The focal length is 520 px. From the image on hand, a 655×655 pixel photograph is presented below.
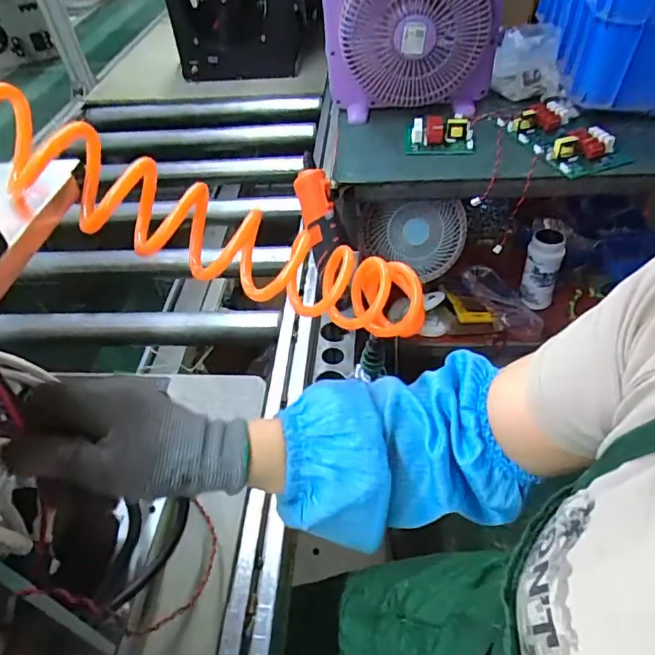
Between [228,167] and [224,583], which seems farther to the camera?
[228,167]

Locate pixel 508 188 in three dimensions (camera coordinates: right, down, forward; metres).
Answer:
(0.295, -0.227, 0.846)

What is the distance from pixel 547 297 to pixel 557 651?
1.013 meters

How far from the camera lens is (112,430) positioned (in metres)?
0.296

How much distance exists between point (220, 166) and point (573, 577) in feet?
3.056

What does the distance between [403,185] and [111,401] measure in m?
0.671

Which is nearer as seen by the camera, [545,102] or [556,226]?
[545,102]

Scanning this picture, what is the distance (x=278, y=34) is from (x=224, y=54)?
5.15 inches

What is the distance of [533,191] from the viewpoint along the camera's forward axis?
2.806ft

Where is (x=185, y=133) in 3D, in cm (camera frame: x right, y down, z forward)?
(-29.4, -40.2, 107.5)

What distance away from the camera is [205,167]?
3.303 ft

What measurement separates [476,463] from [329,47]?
0.813 meters

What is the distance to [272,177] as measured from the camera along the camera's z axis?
1.019 m

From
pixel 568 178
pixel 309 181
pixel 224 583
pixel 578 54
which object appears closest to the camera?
pixel 224 583

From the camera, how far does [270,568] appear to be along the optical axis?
1.552 ft

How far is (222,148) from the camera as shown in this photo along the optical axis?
1109 mm

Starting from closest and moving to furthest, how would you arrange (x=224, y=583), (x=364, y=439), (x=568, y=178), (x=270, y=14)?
(x=364, y=439), (x=224, y=583), (x=568, y=178), (x=270, y=14)

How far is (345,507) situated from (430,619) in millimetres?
251

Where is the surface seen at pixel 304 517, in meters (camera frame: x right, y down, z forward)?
(-0.015, 0.125, 0.343)

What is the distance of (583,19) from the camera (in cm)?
90.9

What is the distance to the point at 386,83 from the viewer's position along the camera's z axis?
0.922 metres

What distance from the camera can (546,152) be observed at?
84.2 centimetres

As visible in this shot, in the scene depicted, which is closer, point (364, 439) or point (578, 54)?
point (364, 439)
